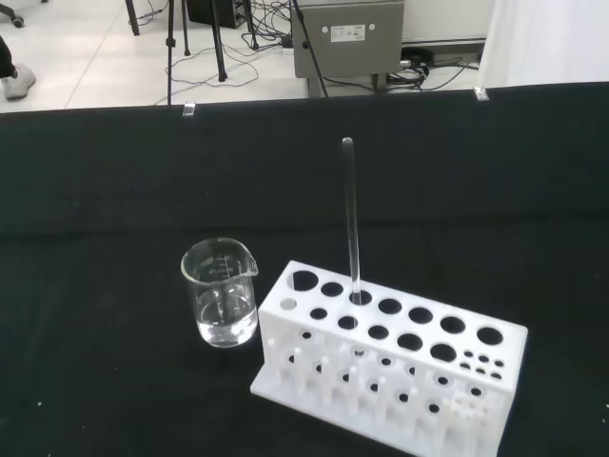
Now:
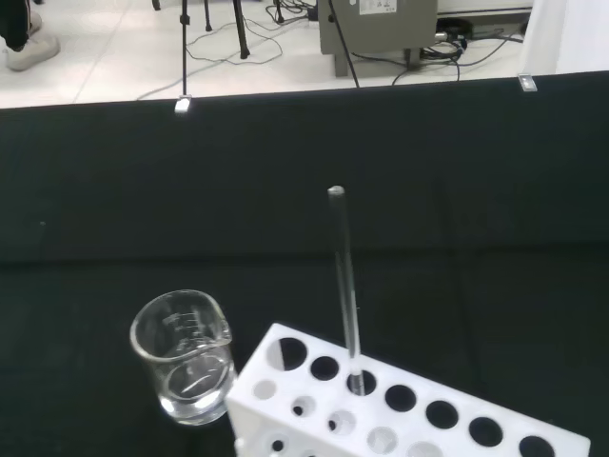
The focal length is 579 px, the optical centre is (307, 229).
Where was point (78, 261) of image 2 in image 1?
[113, 232]
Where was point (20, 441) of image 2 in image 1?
[82, 363]
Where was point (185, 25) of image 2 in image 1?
[170, 47]
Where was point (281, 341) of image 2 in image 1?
[297, 273]
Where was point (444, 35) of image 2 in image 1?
[408, 63]
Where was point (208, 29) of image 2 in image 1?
[187, 53]
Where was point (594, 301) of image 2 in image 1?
[534, 255]
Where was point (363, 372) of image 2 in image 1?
[361, 291]
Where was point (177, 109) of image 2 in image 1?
[184, 113]
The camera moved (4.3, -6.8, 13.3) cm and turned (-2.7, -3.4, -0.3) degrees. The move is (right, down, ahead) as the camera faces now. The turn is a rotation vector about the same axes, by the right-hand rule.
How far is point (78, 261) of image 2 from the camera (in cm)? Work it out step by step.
In image 1: (113, 232)
Lens distortion: small
With the camera's turn undone = (113, 232) rotated by (2.7, 3.4, 0.3) degrees = (150, 204)
Parallax in x = 150 - 78 = 72 px
Pixels from centre = 150 - 307 = -157 px
Depth = (focal length × move right - pixels from centre × move ahead) / parallax = (579 × 4.3 - (-157) × 13.3) / 72 = (2489.7 - (-2088.1)) / 72 = 4577.8 / 72 = 63.6 cm
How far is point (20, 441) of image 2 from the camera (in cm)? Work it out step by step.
In image 1: (82, 363)
Lens distortion: small
With the camera's turn undone = (82, 363) rotated by (2.7, 3.4, 0.3) degrees = (122, 331)
Parallax in y = 331 - 441 = -110 px
Pixels from centre = 331 - 229 = 102 px
Depth = (focal length × move down - pixels from centre × move ahead) / parallax = (579 × (-6.8) - 102 × 13.3) / (-110) = (-3937.2 - 1356.6) / (-110) = -5293.8 / (-110) = 48.1 cm
